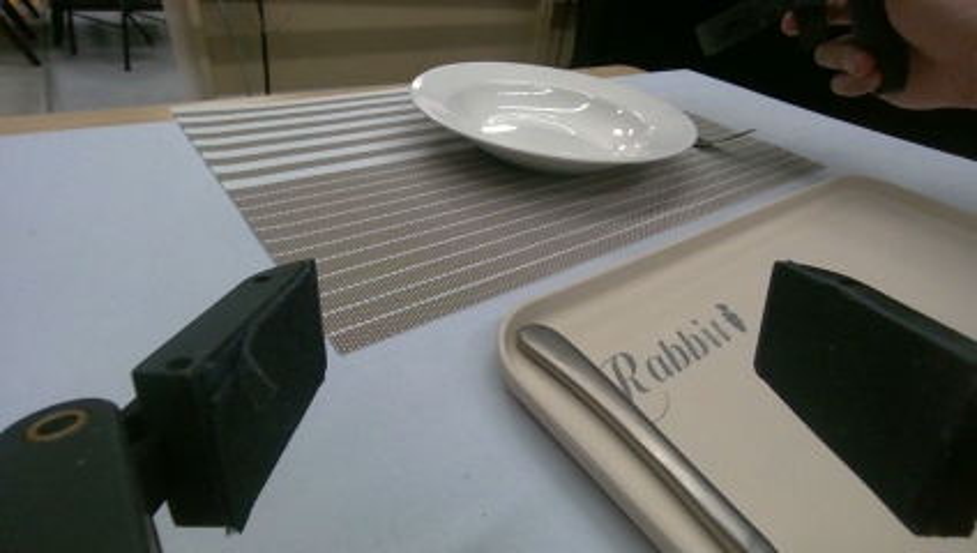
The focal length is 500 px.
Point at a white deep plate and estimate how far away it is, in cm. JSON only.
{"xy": [558, 120], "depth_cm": 42.7}
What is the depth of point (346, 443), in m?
0.164
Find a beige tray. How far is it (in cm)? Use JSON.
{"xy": [856, 226], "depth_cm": 33.8}
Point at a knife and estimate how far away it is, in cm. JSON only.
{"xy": [544, 344], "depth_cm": 20.0}
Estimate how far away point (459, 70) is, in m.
0.423
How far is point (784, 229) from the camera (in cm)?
32.2
